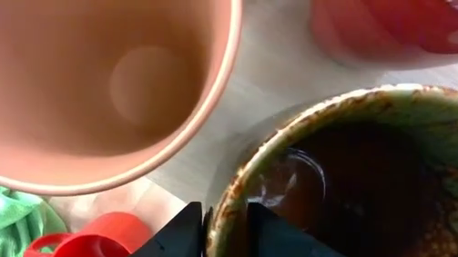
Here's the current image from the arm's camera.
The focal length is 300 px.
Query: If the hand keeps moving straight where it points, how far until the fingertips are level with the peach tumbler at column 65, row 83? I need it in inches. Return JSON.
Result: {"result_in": 1.7}
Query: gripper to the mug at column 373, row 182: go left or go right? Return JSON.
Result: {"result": "right"}
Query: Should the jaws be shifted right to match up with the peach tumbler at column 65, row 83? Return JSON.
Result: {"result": false}
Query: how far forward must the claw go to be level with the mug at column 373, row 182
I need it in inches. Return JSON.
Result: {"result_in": 1.4}
